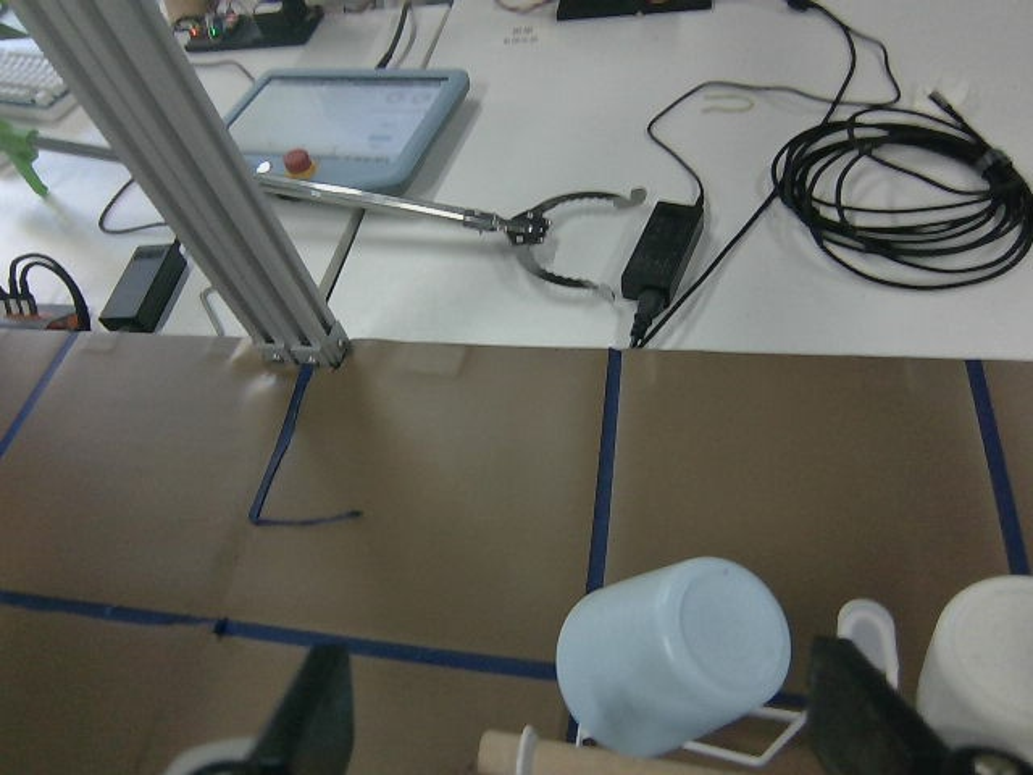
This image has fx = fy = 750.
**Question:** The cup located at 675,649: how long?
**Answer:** Tip to tip, the cup located at 675,649 measures about 100 millimetres.

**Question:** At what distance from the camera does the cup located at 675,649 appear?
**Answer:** In camera coordinates, the cup located at 675,649 has a depth of 275 millimetres.

